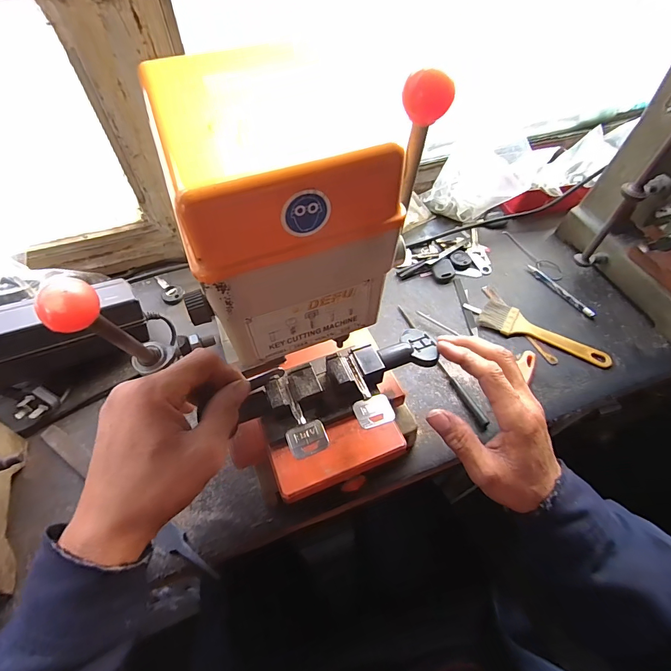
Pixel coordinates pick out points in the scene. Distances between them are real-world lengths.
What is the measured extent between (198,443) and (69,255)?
15.09 inches

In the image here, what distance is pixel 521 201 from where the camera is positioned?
553mm

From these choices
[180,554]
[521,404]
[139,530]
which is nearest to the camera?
[139,530]

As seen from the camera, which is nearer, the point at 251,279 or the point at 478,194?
the point at 251,279

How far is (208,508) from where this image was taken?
350mm

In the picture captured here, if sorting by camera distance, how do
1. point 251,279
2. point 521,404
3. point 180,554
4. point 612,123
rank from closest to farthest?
point 251,279 < point 521,404 < point 180,554 < point 612,123

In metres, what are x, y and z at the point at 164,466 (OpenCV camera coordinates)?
(-0.100, 0.077, 0.226)

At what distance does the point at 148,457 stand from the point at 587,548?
313mm

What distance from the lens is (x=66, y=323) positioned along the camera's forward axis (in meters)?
0.18

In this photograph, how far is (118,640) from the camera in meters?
0.22

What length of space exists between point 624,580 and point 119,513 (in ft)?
1.11

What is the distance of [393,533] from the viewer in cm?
58.2

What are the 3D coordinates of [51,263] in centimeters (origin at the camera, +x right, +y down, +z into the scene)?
(-34.7, -8.8, 46.9)

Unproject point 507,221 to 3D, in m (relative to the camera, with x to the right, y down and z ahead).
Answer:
(0.250, -0.166, 0.559)

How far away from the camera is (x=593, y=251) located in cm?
47.5

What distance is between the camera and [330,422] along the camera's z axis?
0.31 metres

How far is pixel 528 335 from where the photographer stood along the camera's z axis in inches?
17.78

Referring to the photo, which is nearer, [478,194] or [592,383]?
[592,383]

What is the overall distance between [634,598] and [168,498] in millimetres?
321

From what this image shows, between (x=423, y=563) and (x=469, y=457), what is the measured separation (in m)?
0.34

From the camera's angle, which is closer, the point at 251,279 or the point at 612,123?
the point at 251,279

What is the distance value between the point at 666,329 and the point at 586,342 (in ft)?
0.28

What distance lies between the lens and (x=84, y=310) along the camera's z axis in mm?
185
